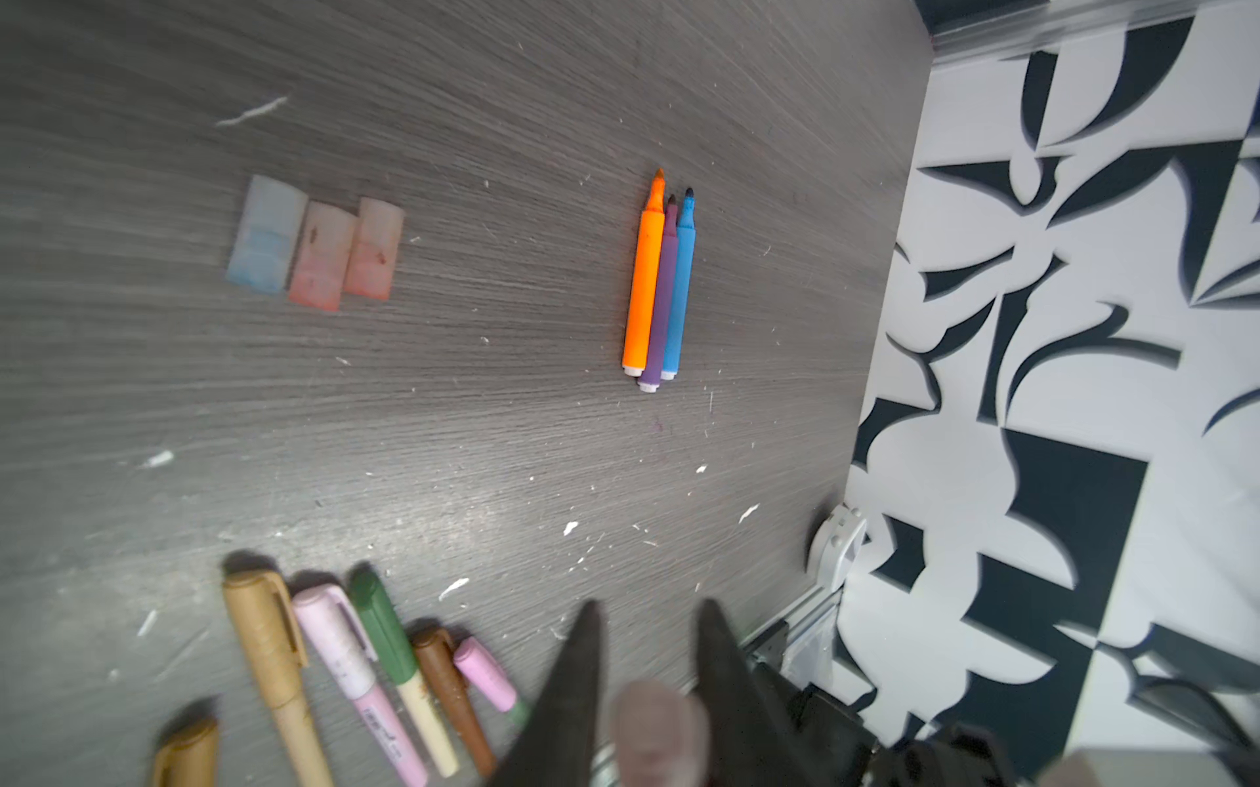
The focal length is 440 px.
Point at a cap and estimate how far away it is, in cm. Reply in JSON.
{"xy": [369, 597], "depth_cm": 19.9}
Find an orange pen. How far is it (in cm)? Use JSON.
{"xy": [653, 214], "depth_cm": 27.7}
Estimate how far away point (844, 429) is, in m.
0.613
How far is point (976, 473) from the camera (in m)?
0.611
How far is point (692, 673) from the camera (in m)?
0.435
